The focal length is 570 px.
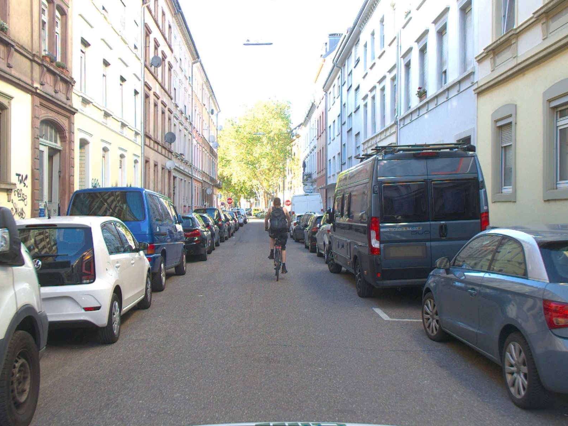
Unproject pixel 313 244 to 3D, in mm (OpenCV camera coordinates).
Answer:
(1133, 1144, 21814)

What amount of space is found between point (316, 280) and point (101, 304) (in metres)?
6.98

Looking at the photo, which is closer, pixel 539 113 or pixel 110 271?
pixel 110 271

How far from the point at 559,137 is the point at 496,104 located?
3007mm

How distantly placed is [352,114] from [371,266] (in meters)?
27.9

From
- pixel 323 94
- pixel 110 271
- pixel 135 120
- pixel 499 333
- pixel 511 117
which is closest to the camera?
pixel 499 333

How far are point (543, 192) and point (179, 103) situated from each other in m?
33.5

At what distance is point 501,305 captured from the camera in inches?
203

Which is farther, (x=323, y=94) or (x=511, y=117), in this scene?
(x=323, y=94)

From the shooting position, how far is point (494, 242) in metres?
5.76

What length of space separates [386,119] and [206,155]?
3944 centimetres

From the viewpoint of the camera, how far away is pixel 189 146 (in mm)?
49028

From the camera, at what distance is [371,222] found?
31.1ft

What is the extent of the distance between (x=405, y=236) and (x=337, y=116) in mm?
35289

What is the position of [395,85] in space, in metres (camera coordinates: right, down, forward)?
(5.01, -5.45, 25.82)

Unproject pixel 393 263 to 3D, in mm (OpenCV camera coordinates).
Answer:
(1793, 790, 9457)

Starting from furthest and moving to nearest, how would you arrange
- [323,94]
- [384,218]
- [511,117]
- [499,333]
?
[323,94]
[511,117]
[384,218]
[499,333]

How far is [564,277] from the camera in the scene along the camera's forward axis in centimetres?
452

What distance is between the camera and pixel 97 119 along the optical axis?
2097cm

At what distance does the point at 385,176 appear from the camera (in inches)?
371

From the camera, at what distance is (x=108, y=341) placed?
21.7ft

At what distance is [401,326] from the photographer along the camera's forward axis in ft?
25.9

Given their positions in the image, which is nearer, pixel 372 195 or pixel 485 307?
pixel 485 307
